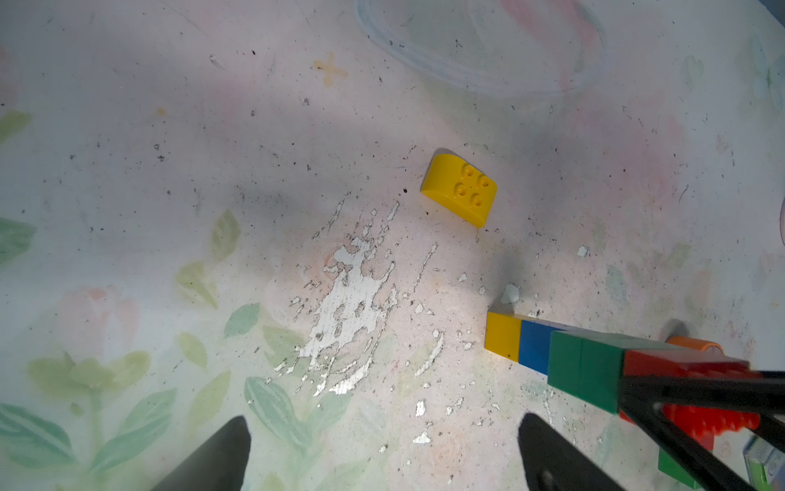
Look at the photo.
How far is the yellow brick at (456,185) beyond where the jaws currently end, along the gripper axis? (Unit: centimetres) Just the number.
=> 15.2
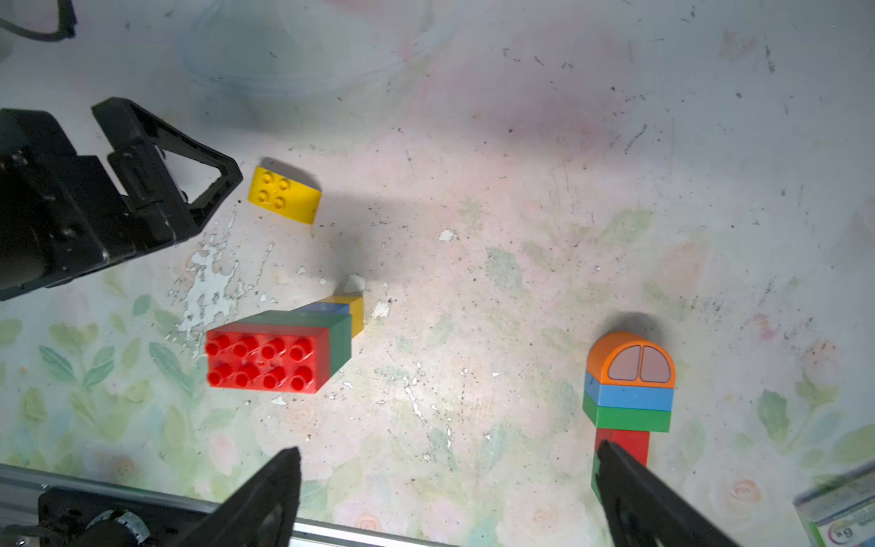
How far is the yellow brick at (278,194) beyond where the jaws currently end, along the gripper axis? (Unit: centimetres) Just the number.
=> 22.0
